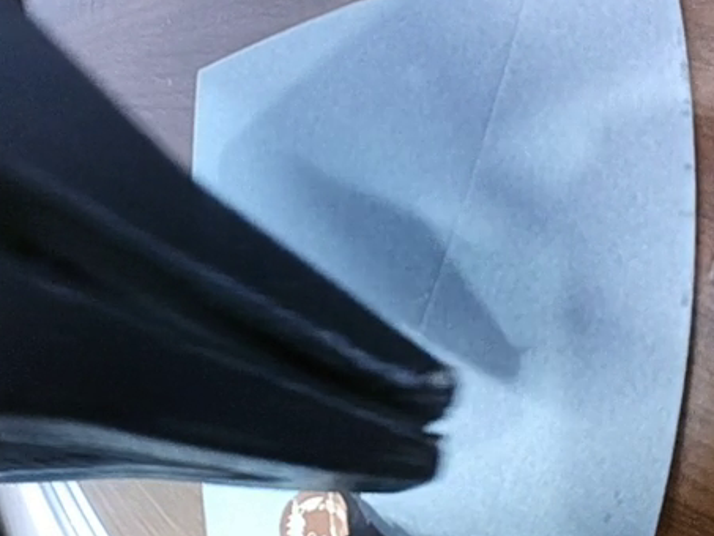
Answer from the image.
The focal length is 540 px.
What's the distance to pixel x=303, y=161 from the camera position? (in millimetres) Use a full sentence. Pixel x=303, y=161 has a depth from the camera of 103 millimetres.
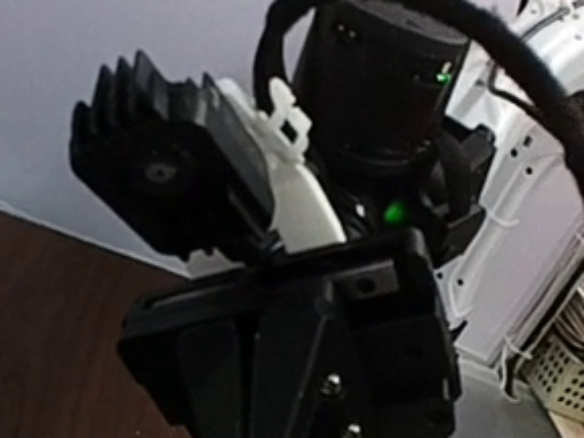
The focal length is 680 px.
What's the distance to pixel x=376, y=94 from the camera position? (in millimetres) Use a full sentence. Pixel x=376, y=94 has a depth from the camera of 239 millimetres.
